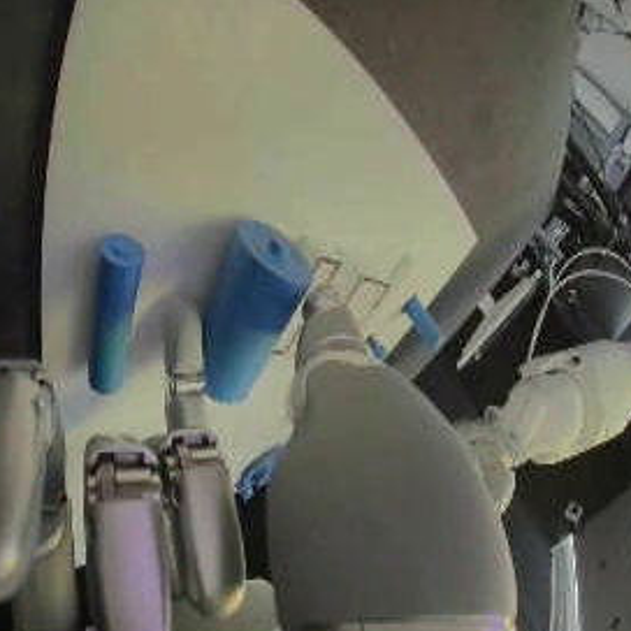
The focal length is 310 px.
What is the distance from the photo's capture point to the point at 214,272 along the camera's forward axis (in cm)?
12.7

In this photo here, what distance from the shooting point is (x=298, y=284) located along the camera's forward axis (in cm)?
11.4

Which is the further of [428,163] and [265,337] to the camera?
[428,163]

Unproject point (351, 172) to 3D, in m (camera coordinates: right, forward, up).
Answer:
(0.018, 0.148, 0.055)

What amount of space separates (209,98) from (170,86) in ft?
0.043

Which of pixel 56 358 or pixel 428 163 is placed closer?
pixel 56 358

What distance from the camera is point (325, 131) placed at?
12.3cm

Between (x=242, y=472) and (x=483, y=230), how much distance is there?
14.13 inches

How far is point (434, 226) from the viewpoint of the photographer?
24.5 cm

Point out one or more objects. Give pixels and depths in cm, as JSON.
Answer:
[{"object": "thick blue cylinder", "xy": [254, 305], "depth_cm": 11.2}, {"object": "thinner blue cylinder", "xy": [114, 309], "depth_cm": 8.2}]

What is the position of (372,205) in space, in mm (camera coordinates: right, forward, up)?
(32, 174, 49)

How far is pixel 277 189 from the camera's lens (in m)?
0.124

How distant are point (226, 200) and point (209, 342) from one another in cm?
4.7

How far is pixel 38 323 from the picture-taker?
8.0cm

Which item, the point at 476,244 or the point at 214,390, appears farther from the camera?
the point at 476,244

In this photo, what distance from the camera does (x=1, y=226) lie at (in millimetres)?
59

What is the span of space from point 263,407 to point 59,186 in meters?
0.203

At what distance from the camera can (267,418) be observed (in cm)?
26.7
